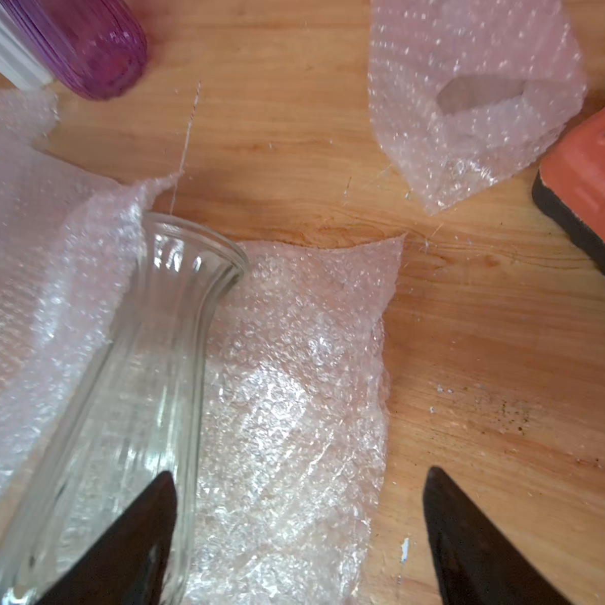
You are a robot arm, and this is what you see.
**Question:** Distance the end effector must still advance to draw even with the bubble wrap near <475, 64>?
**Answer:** 14.5 centimeters in the pointing direction.

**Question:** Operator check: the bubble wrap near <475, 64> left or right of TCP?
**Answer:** It's right for the bubble wrap near <475, 64>.

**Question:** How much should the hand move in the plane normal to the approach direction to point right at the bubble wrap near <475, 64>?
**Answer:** Move the gripper 8.8 centimeters right and 10.9 centimeters up.

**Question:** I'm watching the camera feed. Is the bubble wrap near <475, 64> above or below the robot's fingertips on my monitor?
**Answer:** The bubble wrap near <475, 64> appears above the robot's fingertips in the photo.

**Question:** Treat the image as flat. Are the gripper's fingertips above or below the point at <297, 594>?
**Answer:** The gripper's fingertips appear above the point at <297, 594> in the image.

